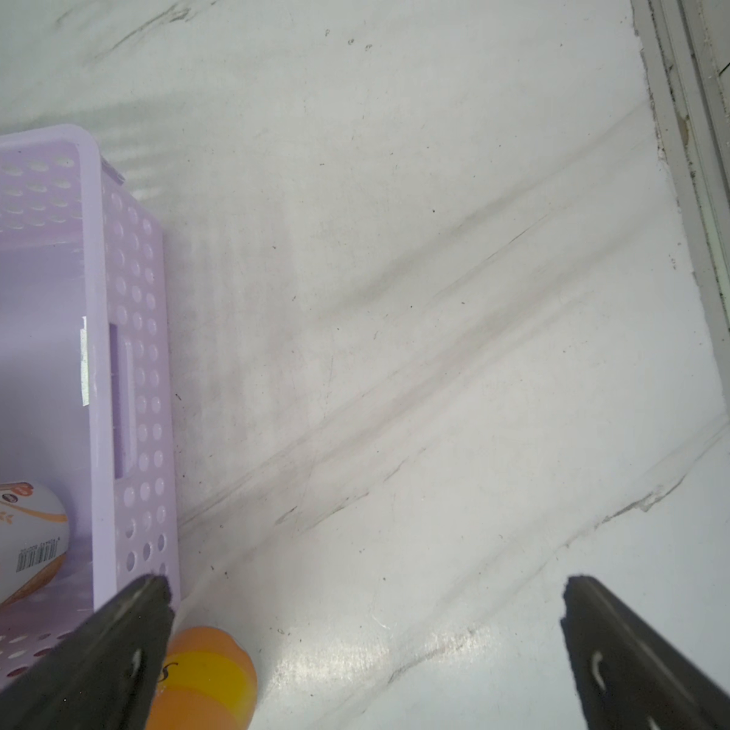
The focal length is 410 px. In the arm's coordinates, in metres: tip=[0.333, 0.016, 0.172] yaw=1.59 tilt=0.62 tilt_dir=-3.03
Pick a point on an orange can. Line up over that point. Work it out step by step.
Orange can: pixel (205, 690)
Spot straight below the gripper: (385, 496)
Gap right in the picture ≈ -0.087 m
Gap up in the picture ≈ -0.082 m
Picture right, in the arm's axes = (cos(yaw), sin(yaw)) = (cos(1.59), sin(1.59)) = (-0.019, 1.000)
Picture up, in the arm's axes = (-sin(yaw), cos(yaw)) = (-1.000, -0.019)
Move = gap right · picture right + gap up · picture up = -0.087 · (-0.019, 1.000) + (-0.082) · (-1.000, -0.019) = (0.084, -0.085) m
Goal = tip + move = (0.333, 0.016) + (0.084, -0.085) = (0.417, -0.069) m
Length of the move = √(0.084² + (-0.085)²) = 0.120 m
Lined up to begin with (within 0.02 m)? 0.120 ≥ 0.02, so no
